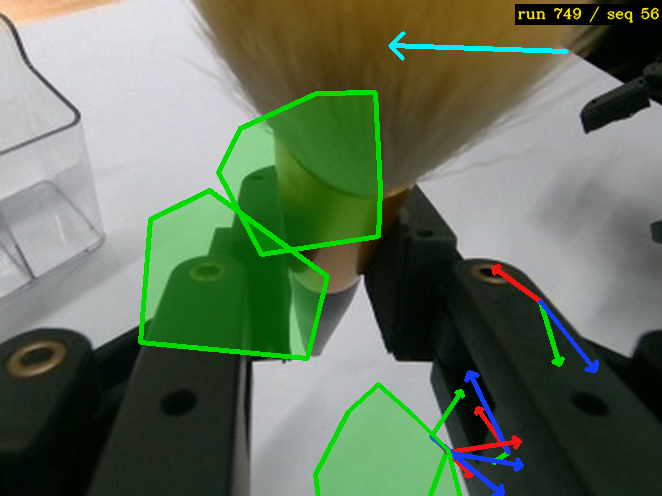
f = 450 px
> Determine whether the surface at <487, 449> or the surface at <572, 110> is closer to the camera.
the surface at <487, 449>
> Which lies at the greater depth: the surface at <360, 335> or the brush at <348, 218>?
the surface at <360, 335>
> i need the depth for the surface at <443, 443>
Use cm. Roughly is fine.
23 cm
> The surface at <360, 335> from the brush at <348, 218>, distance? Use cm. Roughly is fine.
18 cm
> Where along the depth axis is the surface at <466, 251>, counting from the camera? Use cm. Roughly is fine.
31 cm
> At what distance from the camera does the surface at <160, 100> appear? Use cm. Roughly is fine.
31 cm
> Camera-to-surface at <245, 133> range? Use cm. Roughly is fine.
32 cm
